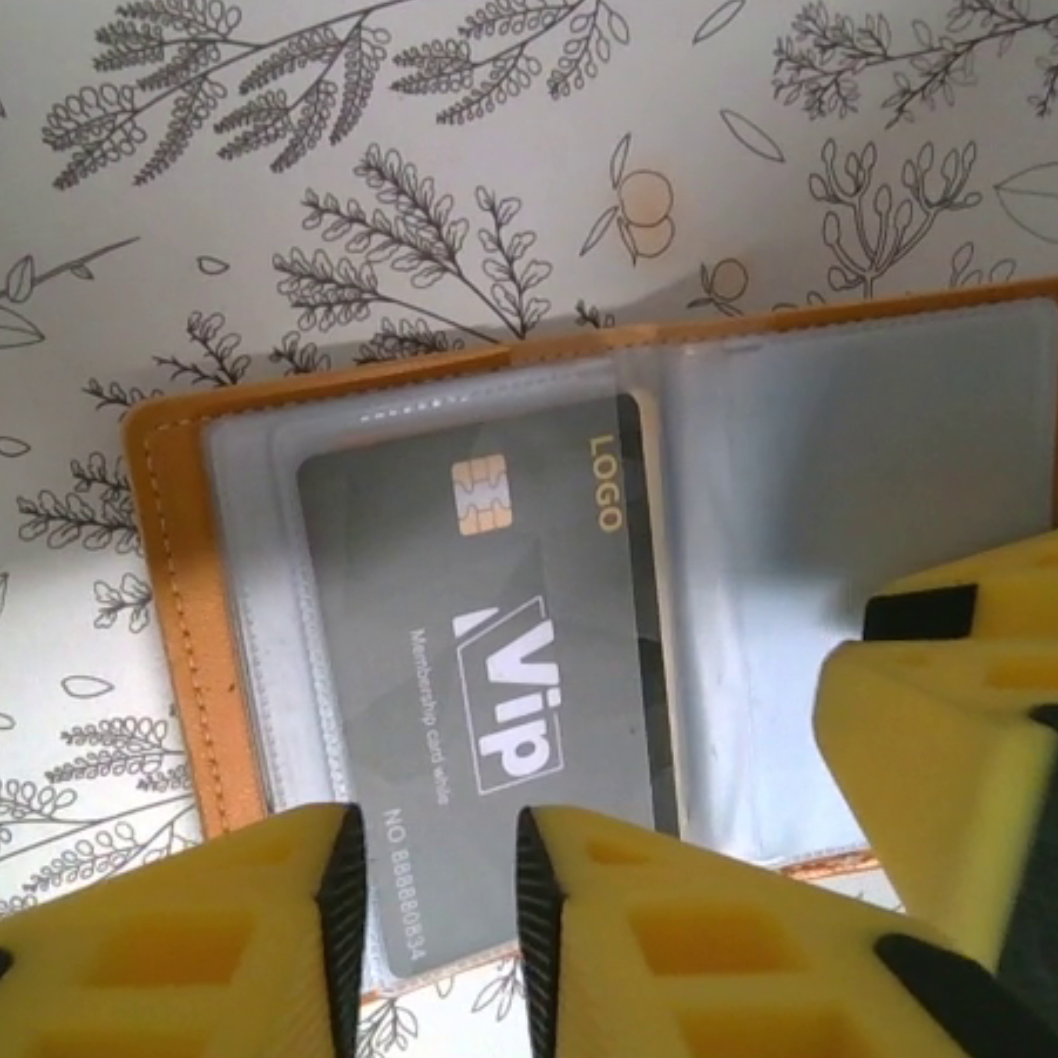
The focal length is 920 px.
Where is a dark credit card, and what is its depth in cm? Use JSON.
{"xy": [482, 550], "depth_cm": 13.7}
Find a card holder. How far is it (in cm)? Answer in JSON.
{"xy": [831, 451], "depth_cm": 15.0}
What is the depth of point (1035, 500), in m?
0.160
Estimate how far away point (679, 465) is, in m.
0.144
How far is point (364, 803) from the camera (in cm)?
14.0
